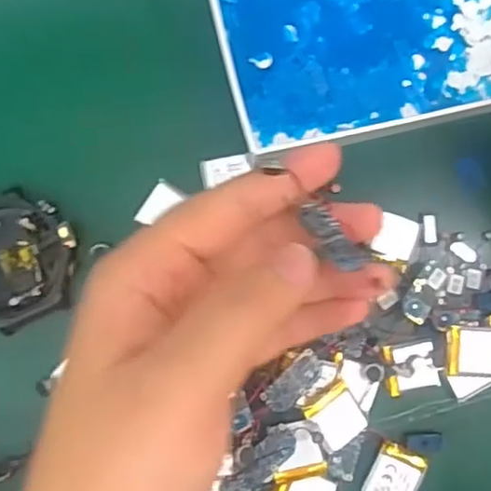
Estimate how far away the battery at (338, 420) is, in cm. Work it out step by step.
Endpoints: (319, 391), (351, 441)
Real size ≈ 2.4 cm
Size in the image = √((351 - 319)² + (441 - 391)²) = 59 px
Focal length ≈ 630 px
Depth = focal length · real size / size in the image = 630 · 2.4 / 59 = 25.6 cm
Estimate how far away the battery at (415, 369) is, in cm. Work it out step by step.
Endpoints: (385, 378), (439, 369)
Real size ≈ 2.3 cm
Size in the image = √((439 - 385)² + (378 - 369)²) = 55 px
Depth = focal length · real size / size in the image = 630 · 2.3 / 55 = 26.3 cm
